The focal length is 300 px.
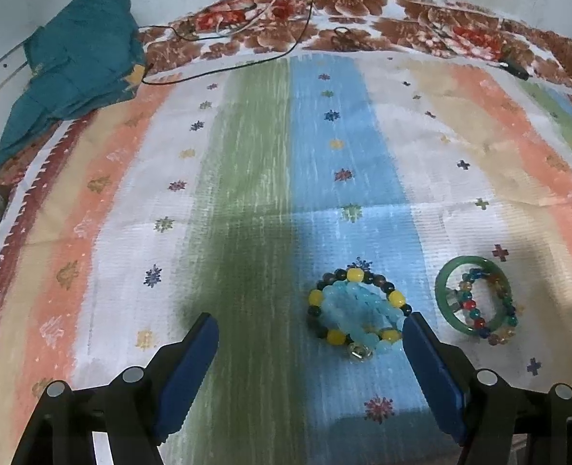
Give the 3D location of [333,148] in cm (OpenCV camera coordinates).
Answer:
(5.4, -9.8, 33.3)

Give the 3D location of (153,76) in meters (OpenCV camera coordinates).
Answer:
(-0.299, -0.344, 0.542)

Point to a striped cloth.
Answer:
[257,194]

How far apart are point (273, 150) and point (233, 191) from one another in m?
0.074

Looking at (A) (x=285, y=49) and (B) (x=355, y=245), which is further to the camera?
(A) (x=285, y=49)

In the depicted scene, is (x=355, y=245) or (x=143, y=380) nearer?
(x=143, y=380)

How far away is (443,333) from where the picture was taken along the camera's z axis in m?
0.199

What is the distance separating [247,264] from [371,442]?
0.576 feet

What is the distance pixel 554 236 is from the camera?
22.7 centimetres

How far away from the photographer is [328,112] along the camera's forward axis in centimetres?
37.9

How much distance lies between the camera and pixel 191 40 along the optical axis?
0.598m

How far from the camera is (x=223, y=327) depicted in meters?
0.221

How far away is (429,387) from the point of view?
0.079 meters

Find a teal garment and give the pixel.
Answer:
[74, 64]

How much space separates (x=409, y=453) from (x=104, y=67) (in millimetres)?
823

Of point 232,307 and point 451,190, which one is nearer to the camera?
point 232,307

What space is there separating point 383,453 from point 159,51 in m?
0.843

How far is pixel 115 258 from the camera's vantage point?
269mm

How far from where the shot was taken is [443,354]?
0.079m
